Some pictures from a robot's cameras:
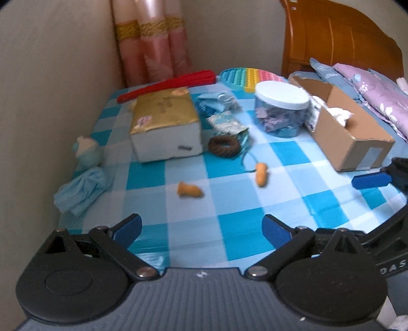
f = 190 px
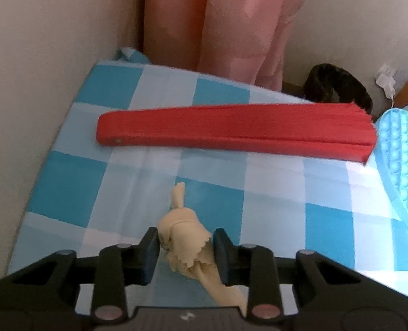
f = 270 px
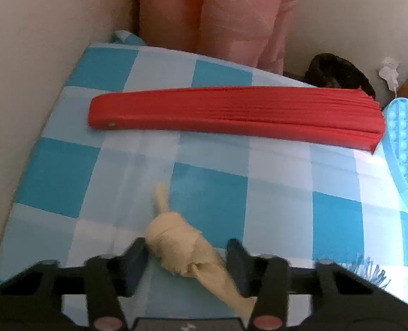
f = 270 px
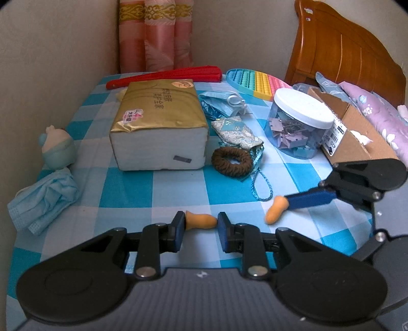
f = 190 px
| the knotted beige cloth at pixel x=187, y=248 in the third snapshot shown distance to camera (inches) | 5.2 |
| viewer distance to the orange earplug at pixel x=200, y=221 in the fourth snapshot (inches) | 6.2 |
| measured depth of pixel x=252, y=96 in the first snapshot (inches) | 17.0 |
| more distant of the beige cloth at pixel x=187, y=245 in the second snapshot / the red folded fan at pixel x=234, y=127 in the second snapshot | red folded fan |
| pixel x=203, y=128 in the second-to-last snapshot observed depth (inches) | 8.2 |
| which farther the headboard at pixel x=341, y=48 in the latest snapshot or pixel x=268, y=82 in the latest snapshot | headboard at pixel x=341, y=48 in the latest snapshot |
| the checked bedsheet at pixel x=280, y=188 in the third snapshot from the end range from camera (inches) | 8.7 |
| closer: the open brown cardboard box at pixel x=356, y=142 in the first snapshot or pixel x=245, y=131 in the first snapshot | open brown cardboard box at pixel x=356, y=142 in the first snapshot |
